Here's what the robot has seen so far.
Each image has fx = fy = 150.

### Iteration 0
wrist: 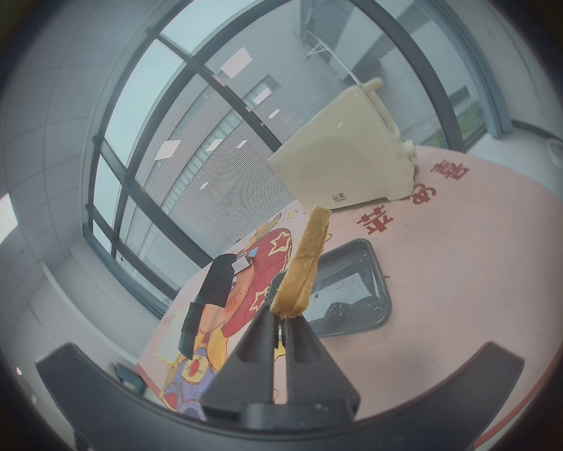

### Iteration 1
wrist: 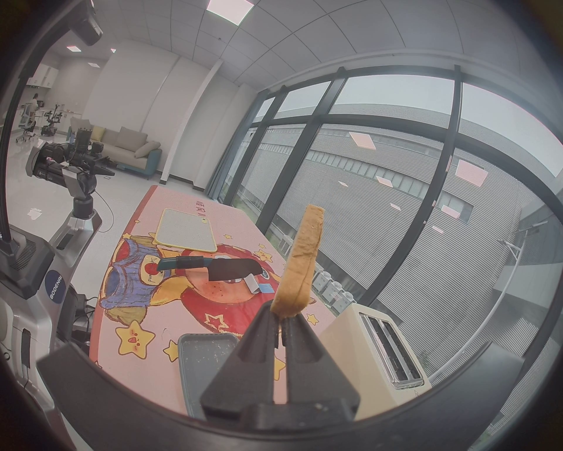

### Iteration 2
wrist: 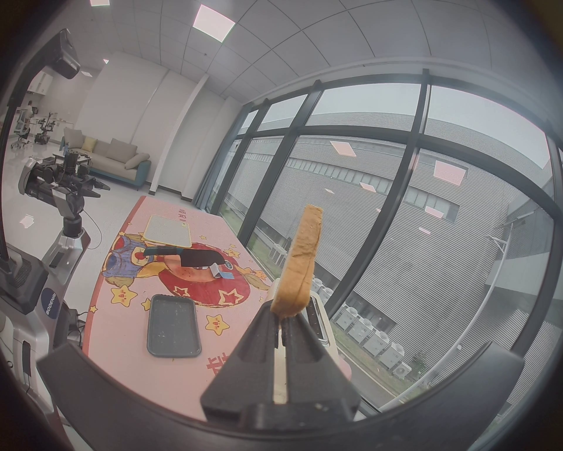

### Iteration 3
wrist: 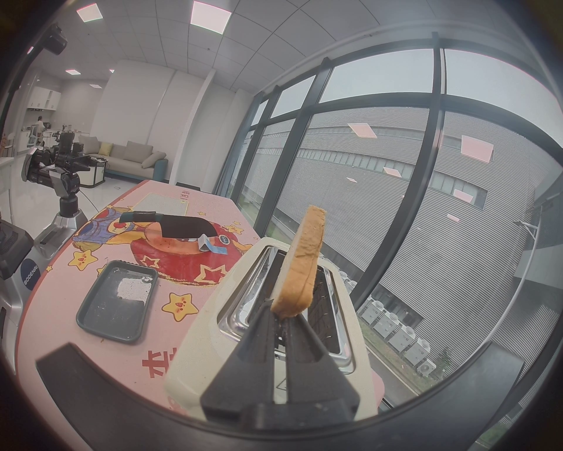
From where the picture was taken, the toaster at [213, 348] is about 65 millimeters away.
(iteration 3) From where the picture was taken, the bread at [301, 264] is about 76 millimeters away.
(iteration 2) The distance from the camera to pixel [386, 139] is 1020 millimeters.
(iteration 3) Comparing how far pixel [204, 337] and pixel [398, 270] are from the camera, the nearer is pixel [204, 337].
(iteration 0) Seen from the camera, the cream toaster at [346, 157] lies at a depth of 195 millimeters.
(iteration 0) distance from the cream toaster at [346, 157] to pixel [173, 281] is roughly 2896 millimeters
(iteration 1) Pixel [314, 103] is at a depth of 1763 millimeters.
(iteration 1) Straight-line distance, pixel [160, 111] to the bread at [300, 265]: 4119 millimeters.
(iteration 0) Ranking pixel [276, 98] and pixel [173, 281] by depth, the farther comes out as pixel [173, 281].
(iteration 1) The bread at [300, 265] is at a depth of 77 millimeters.
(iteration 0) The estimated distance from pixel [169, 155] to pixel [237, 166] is 723 millimeters.
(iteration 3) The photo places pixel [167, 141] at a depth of 2729 millimeters.
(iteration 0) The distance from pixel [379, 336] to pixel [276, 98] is 1293 millimeters.
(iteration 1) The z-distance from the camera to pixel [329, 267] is 1238 millimeters.
